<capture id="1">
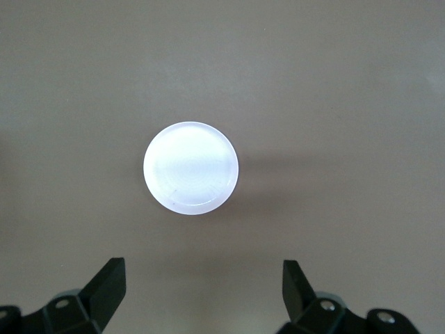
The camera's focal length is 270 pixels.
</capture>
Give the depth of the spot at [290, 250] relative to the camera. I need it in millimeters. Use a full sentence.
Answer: Measured from the camera, the spot at [290, 250] is 573 millimeters away.
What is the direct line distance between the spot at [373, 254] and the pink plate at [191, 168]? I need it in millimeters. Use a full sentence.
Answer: Going straight from the spot at [373, 254] to the pink plate at [191, 168] covers 431 millimeters.
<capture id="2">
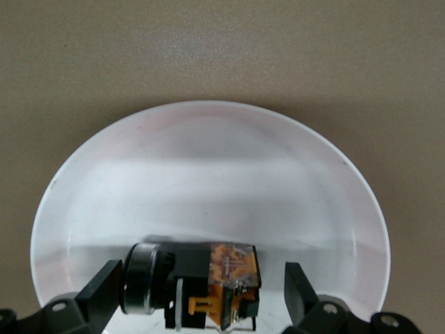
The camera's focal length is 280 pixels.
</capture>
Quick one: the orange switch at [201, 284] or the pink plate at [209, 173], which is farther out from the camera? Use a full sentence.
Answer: Of the pink plate at [209, 173] and the orange switch at [201, 284], the more distant from the viewpoint is the pink plate.
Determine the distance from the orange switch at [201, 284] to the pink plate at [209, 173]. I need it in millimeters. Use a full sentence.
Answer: The direct distance between the orange switch at [201, 284] and the pink plate at [209, 173] works out to 54 millimeters.
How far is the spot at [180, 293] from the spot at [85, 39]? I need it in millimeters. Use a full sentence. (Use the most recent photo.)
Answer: The direct distance between the spot at [180, 293] and the spot at [85, 39] works out to 128 millimeters.
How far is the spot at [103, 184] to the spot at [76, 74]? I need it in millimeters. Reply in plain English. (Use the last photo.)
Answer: Straight-line distance, the spot at [103, 184] to the spot at [76, 74]: 57 millimeters.
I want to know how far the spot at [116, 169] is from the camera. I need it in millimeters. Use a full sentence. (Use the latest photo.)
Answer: The distance from the camera to the spot at [116, 169] is 143 millimeters.
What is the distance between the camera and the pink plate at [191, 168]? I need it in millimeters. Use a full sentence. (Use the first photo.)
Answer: From where the picture was taken, the pink plate at [191, 168] is about 542 millimeters away.
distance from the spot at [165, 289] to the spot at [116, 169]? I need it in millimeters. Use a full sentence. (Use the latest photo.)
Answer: distance from the spot at [165, 289] to the spot at [116, 169] is roughly 65 millimeters
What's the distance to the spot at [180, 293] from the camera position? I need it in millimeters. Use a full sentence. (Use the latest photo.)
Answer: Seen from the camera, the spot at [180, 293] lies at a depth of 124 millimeters.
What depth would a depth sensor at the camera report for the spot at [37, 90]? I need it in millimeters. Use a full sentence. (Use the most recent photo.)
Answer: The spot at [37, 90] sits 138 millimeters from the camera.
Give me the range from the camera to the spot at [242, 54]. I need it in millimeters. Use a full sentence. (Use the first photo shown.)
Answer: The camera sees the spot at [242, 54] at a depth of 508 millimeters.
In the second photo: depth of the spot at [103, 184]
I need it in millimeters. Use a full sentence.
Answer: The depth of the spot at [103, 184] is 145 millimeters.
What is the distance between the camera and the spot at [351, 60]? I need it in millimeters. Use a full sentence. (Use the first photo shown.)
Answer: The distance between the lens and the spot at [351, 60] is 514 millimeters.
